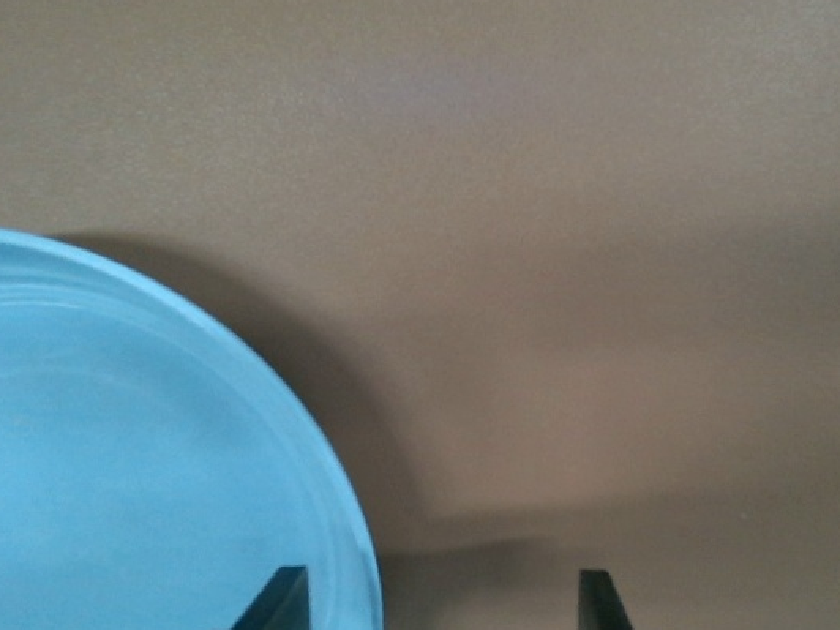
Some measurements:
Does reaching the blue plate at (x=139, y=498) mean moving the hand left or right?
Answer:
left
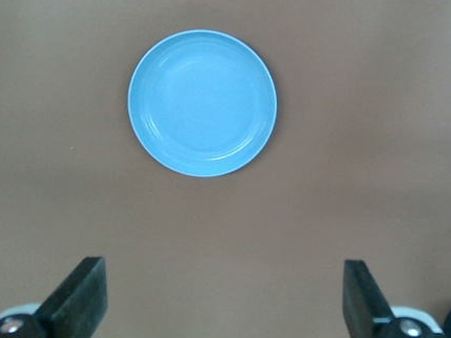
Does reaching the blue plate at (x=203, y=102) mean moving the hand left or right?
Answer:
left
